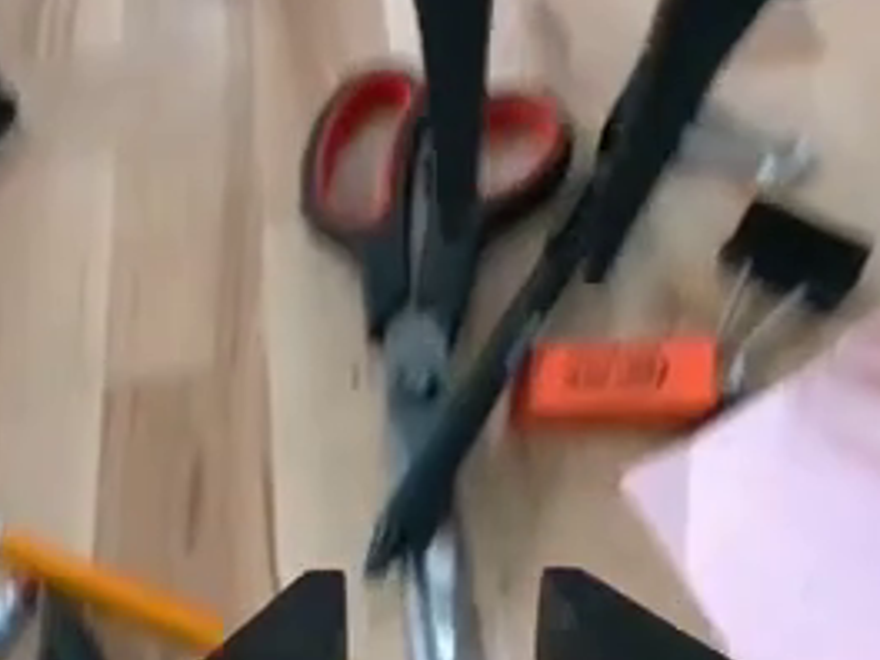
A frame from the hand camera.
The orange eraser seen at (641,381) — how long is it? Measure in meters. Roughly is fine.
approximately 0.05 meters
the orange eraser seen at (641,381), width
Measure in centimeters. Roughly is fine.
approximately 2 centimeters
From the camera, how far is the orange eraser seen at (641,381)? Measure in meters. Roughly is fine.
approximately 0.26 meters
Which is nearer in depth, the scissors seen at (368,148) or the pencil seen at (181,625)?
the pencil
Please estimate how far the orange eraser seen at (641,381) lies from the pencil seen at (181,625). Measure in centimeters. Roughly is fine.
approximately 12 centimeters
